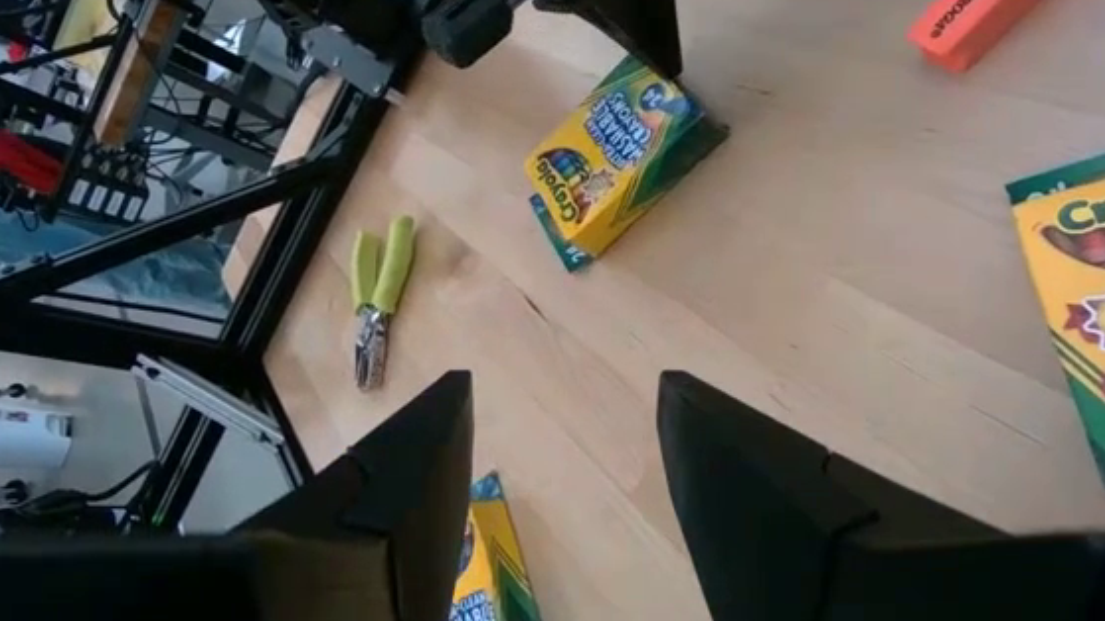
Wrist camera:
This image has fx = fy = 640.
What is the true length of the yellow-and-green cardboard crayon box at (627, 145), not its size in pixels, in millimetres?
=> Around 107 millimetres long.
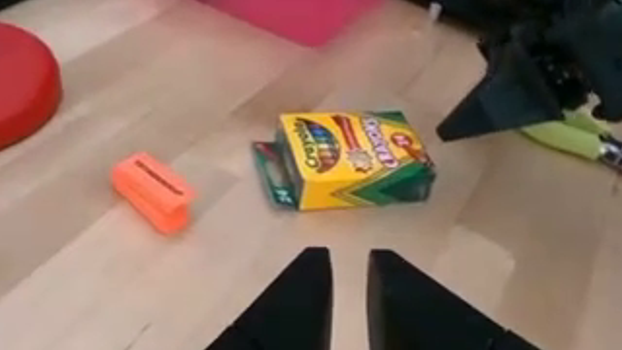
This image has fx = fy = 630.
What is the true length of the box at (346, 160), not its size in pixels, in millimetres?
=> Around 121 millimetres long.
